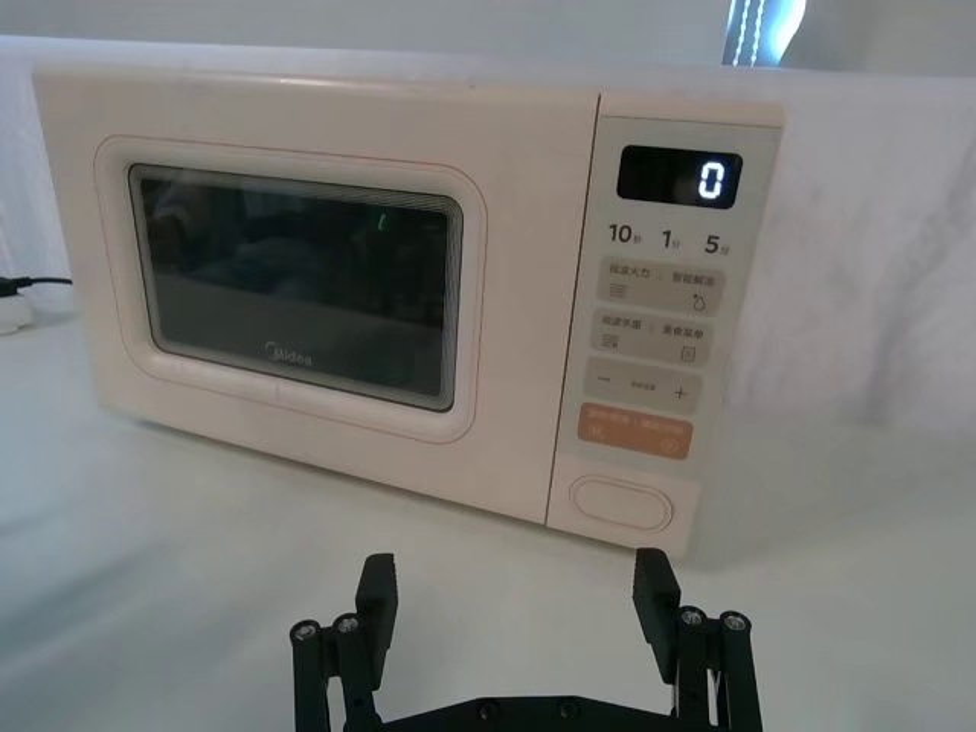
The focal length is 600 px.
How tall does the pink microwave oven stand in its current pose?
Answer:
Its top is 9.6 in up.
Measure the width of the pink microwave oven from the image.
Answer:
Around 9.5 in, I'd say.
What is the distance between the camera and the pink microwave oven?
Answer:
It's 12.4 in away.
